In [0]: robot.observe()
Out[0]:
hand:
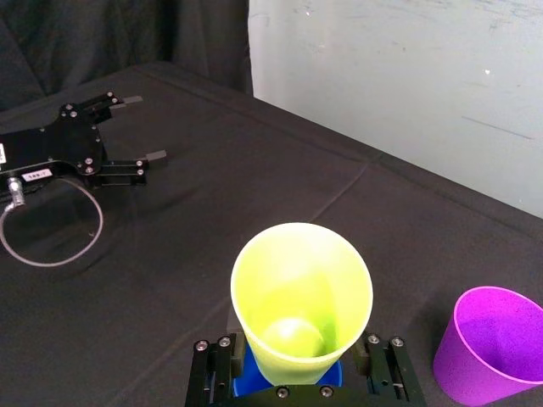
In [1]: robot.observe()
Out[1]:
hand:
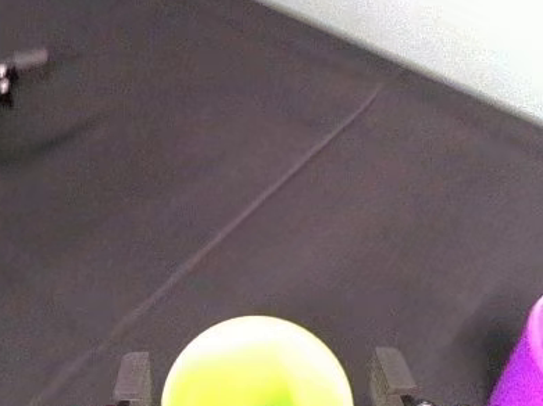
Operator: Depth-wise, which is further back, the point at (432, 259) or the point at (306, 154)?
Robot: The point at (306, 154) is further.
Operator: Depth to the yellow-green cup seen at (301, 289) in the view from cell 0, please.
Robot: I'd say 17.8 centimetres.
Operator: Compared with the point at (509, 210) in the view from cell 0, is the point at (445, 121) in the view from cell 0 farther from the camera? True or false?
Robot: true
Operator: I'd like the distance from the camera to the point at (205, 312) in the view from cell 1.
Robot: About 31.2 centimetres.
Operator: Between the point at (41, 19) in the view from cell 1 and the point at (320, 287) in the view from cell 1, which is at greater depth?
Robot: The point at (41, 19) in the view from cell 1 is the farther one.
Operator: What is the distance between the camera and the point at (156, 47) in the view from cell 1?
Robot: The depth is 48.3 centimetres.
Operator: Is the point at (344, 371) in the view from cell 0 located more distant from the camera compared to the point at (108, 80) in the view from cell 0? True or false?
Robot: false
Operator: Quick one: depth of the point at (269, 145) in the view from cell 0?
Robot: I'd estimate 50.2 centimetres.
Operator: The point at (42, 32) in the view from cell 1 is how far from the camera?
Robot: It's about 49.2 centimetres away.
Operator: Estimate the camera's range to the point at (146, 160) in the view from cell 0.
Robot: Its depth is about 31.1 centimetres.
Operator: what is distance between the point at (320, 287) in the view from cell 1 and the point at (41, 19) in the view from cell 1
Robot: 38.3 centimetres or so.
